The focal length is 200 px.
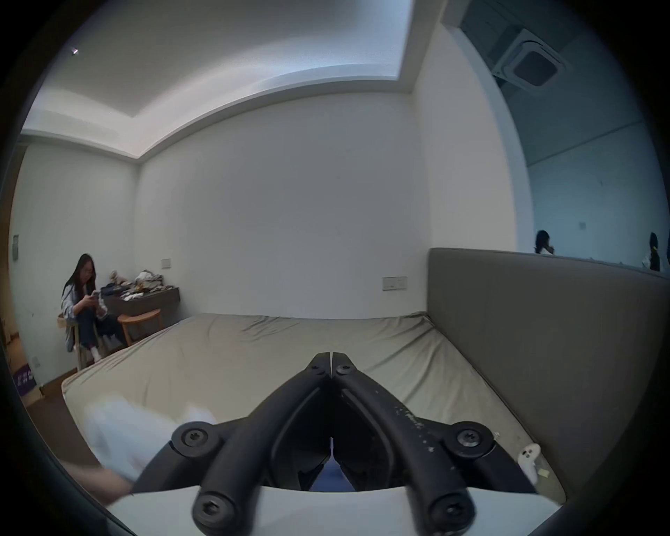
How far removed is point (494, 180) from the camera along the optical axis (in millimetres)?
557

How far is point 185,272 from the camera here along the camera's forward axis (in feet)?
5.123

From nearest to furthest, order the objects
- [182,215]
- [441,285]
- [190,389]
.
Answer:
1. [190,389]
2. [441,285]
3. [182,215]

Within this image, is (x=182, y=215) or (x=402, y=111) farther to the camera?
(x=182, y=215)

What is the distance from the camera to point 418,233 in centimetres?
132.3

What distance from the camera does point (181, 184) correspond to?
4.830ft

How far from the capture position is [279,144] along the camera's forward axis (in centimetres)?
134.8

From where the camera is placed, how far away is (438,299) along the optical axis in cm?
110.0

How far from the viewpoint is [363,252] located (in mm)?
1377

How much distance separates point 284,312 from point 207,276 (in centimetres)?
78.9

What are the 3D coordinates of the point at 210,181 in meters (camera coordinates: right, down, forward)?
(-1.106, -0.771, 1.437)

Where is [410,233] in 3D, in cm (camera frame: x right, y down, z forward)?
(53.6, -24.4, 132.9)

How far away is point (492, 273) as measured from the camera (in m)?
0.560

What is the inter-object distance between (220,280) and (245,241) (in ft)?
1.389

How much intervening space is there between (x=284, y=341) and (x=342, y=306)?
511 millimetres

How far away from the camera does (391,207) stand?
132.4 cm

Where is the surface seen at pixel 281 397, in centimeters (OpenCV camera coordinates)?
(-2.1, 5.0, 6.4)

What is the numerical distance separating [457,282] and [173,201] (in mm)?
2442

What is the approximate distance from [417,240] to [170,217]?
2292 millimetres

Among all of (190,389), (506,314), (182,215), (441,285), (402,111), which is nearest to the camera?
(506,314)

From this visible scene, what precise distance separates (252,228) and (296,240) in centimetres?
38.3

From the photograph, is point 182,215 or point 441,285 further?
point 182,215

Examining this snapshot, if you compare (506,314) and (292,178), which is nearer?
(506,314)
